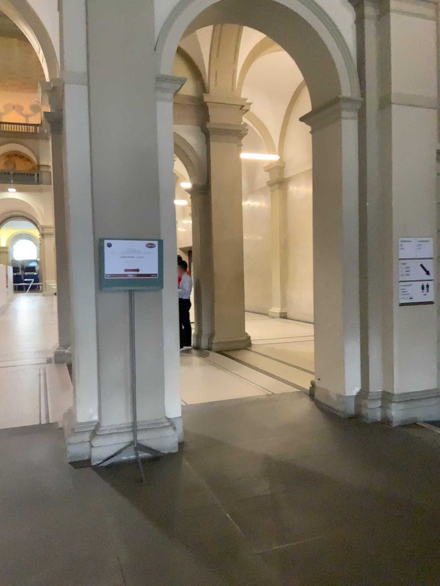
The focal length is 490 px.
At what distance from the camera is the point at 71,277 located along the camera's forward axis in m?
4.26

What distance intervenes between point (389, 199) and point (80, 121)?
2.95m

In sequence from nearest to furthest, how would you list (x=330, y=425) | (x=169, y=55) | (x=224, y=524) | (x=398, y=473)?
1. (x=224, y=524)
2. (x=398, y=473)
3. (x=169, y=55)
4. (x=330, y=425)

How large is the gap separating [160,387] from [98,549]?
1.65m

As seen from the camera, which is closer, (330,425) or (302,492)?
(302,492)

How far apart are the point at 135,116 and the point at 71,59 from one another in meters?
0.73

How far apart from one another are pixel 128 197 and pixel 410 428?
3302mm

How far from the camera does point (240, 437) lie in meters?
4.40

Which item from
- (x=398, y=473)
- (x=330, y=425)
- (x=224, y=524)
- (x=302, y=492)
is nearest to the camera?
(x=224, y=524)

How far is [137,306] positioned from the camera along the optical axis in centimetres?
412

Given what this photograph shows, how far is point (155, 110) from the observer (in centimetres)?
418

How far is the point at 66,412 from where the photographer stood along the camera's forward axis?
480 centimetres

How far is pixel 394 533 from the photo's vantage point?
2.82m

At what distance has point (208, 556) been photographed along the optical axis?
8.69 feet

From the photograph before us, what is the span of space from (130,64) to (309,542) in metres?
3.71

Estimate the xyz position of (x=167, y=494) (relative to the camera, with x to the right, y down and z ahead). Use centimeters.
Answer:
(-35, 142, 335)

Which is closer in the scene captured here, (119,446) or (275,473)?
(275,473)

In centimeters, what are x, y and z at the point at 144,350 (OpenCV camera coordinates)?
(-63, 54, 417)

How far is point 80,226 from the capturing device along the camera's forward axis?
417cm

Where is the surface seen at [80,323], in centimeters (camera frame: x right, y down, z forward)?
(-119, 31, 422)

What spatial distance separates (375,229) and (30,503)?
3.81m

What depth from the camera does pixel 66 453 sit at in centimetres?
404

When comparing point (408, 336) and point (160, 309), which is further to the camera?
point (408, 336)
